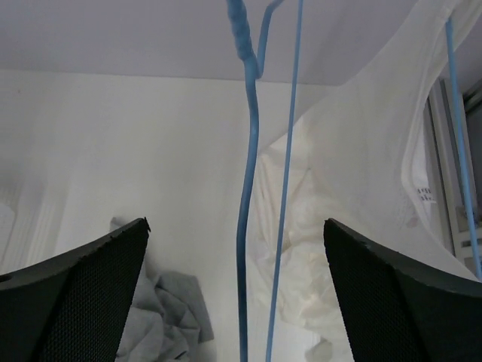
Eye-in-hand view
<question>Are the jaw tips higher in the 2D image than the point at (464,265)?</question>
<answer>Yes.</answer>
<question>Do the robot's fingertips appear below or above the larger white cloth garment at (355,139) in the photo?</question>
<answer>Below.</answer>
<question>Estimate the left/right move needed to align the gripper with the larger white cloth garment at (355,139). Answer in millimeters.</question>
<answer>Right: 155 millimeters.</answer>
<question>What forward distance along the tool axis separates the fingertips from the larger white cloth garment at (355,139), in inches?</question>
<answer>8.3 inches.</answer>
